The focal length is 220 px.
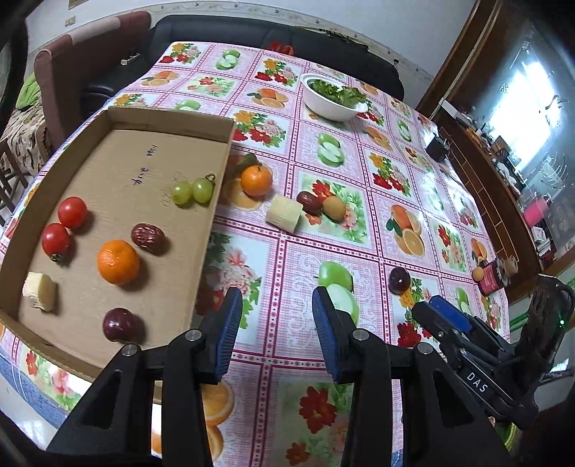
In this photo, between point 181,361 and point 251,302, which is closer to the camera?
point 181,361

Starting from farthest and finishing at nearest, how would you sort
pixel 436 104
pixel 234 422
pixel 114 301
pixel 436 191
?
pixel 436 104 > pixel 436 191 > pixel 114 301 > pixel 234 422

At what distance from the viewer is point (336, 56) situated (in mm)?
1057

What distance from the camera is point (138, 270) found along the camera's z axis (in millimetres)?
149

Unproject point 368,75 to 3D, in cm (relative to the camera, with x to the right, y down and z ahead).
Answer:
(62.5, -109.4, 112.8)

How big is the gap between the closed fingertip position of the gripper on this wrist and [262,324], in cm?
5.9

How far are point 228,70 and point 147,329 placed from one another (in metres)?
0.510

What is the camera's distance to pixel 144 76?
0.333 metres

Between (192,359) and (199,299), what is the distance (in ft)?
0.367

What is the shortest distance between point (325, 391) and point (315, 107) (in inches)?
17.14

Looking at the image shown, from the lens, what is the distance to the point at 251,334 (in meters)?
0.167

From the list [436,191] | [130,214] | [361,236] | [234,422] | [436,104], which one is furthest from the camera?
[436,104]

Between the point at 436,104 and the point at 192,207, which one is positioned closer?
the point at 192,207

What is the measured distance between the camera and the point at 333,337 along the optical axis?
0.079 meters

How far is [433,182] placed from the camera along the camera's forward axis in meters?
0.396

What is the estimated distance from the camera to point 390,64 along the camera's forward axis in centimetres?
108.1

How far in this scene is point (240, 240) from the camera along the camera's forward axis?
21.1 centimetres

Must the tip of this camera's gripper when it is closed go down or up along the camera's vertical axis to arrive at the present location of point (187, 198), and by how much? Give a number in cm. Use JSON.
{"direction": "up", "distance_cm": 7.1}

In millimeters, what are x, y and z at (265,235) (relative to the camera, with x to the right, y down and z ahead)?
(-11, 0, 221)

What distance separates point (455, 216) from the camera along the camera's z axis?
35.6cm

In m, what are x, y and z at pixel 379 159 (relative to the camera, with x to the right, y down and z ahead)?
(0.191, -0.141, 0.364)

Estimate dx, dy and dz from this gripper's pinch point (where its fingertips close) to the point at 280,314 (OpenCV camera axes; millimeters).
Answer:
(4, 33, 52)

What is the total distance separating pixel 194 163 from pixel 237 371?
0.221 m

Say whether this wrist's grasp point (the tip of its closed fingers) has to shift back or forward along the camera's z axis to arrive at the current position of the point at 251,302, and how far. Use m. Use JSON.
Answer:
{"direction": "forward", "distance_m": 0.052}

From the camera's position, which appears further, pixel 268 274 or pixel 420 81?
pixel 420 81

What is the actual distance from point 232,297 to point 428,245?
1.030ft

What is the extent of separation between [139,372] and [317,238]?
208 mm
